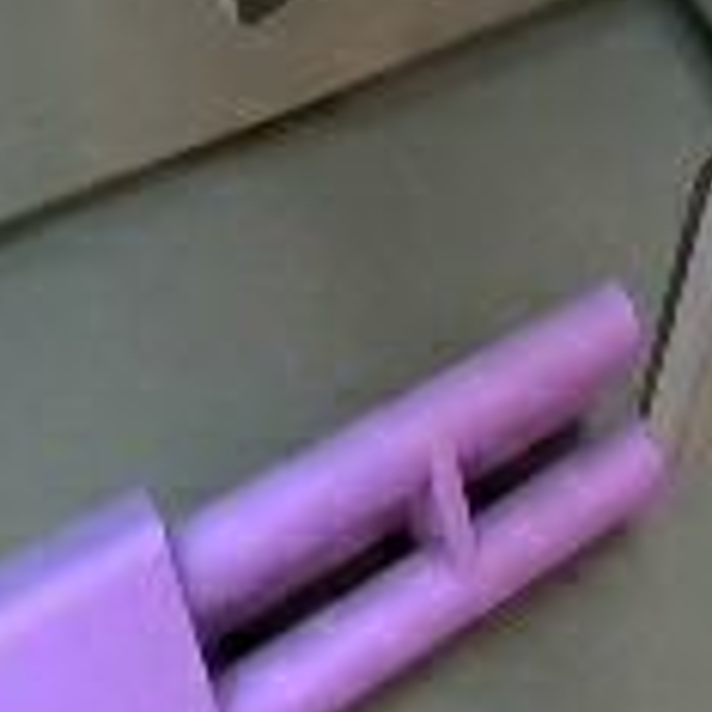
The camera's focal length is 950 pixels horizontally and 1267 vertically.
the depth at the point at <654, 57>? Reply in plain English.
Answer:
The depth is 306 mm.
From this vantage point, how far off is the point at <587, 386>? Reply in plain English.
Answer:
Somewhere near 213 mm.
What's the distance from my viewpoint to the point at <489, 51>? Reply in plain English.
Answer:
The point at <489, 51> sits about 307 mm away.
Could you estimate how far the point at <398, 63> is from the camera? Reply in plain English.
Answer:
294 mm, roughly.
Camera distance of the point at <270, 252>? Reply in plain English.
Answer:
Approximately 274 mm.
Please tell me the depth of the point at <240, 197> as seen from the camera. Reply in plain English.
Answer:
283 mm or so.
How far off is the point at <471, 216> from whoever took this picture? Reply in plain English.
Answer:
Roughly 279 mm from the viewpoint.
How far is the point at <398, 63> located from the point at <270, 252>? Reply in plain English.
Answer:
roughly 62 mm
